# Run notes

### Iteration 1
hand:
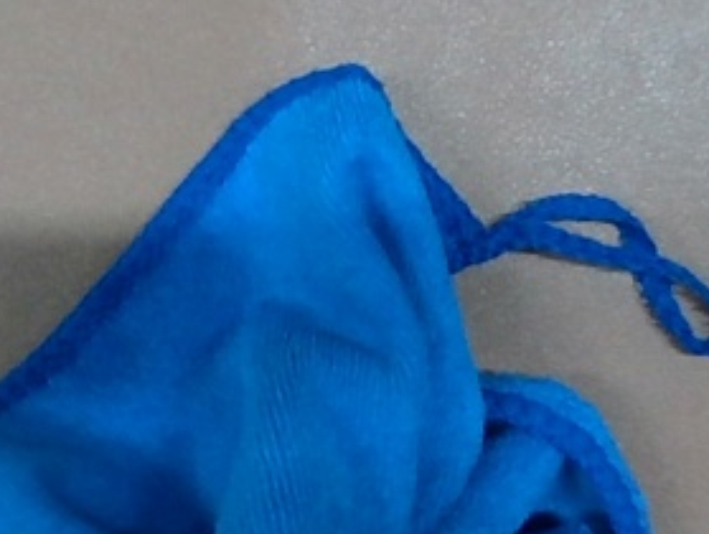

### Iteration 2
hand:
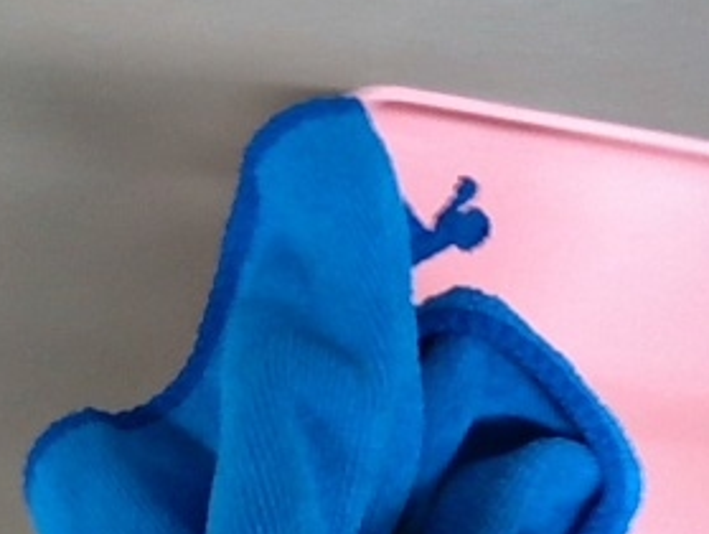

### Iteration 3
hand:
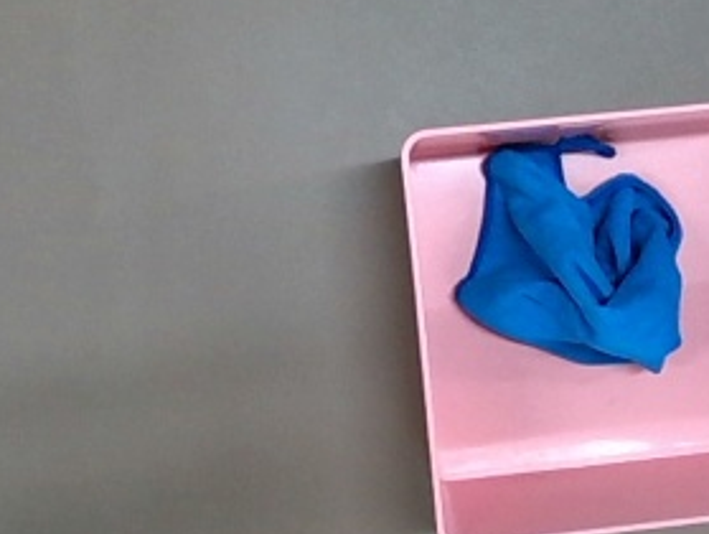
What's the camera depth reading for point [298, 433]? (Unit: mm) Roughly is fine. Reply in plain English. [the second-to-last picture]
Estimated at 140 mm.
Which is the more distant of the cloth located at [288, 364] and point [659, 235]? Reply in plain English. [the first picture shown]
Point [659, 235], it's more distant.
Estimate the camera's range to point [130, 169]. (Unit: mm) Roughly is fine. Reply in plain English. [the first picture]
175 mm from the camera.
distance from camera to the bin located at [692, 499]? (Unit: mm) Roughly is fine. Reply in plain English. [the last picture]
It's about 601 mm away.
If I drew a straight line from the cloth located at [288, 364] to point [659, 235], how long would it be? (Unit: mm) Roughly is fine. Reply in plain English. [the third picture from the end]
I'd say 79 mm.
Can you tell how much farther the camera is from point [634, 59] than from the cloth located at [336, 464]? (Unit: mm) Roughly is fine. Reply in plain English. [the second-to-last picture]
About 243 mm further away.
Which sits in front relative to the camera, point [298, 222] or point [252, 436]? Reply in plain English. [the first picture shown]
Point [252, 436] is closer.
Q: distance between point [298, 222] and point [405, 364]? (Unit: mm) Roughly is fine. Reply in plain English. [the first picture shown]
roughly 29 mm
